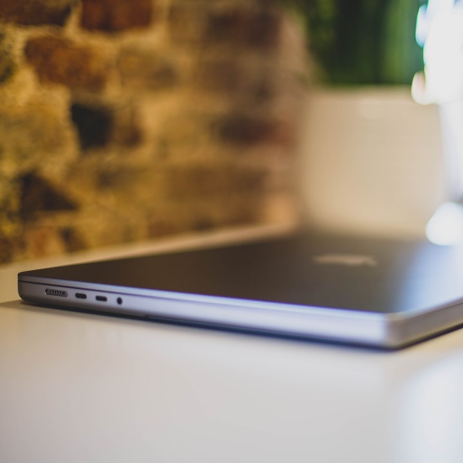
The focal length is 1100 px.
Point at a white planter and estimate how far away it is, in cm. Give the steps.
Position in the image: (370, 162)
Opposite edges: (309, 98), (427, 220)
Size in pixels = sqrt((427 - 309)**2 + (220 - 98)**2) = 170 px
True size ~ 20.0 cm
Depth = focal length * true size / size in pixels = 1100 * 20.0 / 170 = 129.4 cm
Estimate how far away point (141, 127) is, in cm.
124.8
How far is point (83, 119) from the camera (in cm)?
116.5
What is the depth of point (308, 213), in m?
1.321
